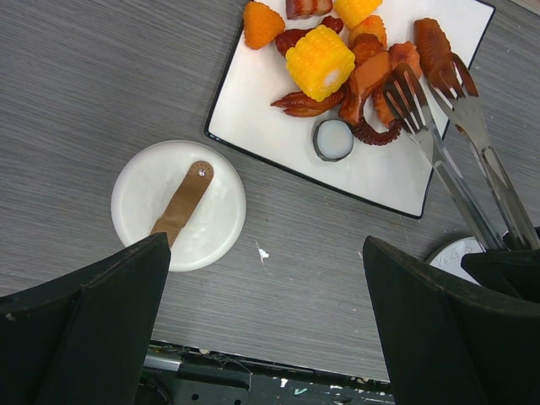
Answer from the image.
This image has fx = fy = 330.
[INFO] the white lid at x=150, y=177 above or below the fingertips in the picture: Above.
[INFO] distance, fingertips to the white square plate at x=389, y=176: 200 millimeters.
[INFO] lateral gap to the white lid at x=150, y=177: 90 millimeters to the left.
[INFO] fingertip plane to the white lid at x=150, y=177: 95 millimeters.
